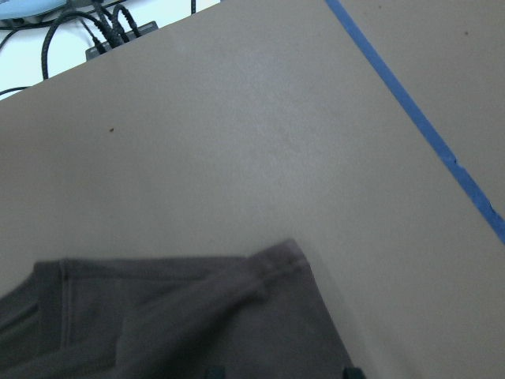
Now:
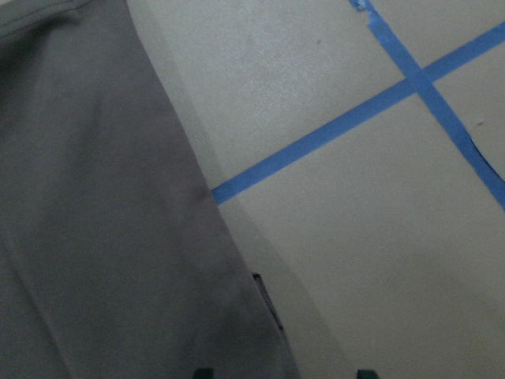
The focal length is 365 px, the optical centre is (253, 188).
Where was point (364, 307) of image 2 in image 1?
out of view
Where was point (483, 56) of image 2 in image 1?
out of view
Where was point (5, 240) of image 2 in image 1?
out of view
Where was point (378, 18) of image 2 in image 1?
out of view
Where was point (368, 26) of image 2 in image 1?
out of view
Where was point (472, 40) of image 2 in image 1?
out of view
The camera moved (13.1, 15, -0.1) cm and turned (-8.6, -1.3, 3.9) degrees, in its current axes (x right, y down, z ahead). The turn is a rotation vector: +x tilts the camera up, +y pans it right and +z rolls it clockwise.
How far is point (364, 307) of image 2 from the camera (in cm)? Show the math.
Match in image 1: out of view, so can't triangulate
Depth by eye: about 18.6 cm
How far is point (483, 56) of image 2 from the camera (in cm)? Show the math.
Match in image 1: out of view, so can't triangulate
Depth by eye: about 20.3 cm
